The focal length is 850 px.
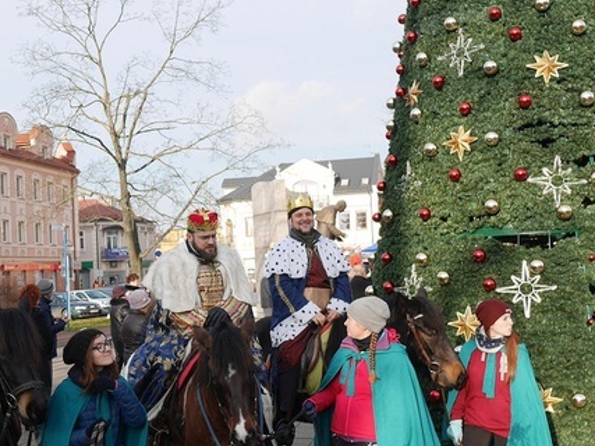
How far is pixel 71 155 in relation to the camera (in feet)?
228

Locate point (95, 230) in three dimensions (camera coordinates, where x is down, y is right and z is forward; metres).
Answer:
(0.70, -18.82, 78.21)

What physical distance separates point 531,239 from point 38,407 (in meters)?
4.91

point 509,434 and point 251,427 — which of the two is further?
point 509,434

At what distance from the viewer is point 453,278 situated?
771cm

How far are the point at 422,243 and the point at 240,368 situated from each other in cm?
327

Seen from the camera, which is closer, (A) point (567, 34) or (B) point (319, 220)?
(A) point (567, 34)

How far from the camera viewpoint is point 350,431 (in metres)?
5.24

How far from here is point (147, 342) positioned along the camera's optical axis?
6679 millimetres

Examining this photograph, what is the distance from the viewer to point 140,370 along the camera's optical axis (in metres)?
6.50

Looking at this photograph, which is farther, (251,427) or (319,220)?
(319,220)

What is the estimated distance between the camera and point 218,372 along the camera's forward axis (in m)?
5.13

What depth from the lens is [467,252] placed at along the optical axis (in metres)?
7.67

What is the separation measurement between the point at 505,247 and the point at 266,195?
9.37m

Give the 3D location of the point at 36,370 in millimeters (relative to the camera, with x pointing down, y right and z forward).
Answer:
(812, -1438, 4585)

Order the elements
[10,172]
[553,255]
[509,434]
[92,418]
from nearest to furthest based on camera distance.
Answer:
1. [92,418]
2. [509,434]
3. [553,255]
4. [10,172]

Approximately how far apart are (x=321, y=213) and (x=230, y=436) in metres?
6.38

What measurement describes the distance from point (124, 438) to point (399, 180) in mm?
4326

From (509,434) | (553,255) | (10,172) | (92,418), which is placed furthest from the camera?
(10,172)

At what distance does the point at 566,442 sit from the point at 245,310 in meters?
2.94

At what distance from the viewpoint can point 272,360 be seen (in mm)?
6942

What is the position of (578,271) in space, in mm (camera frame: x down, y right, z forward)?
(408, 2353, 7371)

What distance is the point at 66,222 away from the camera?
210 feet
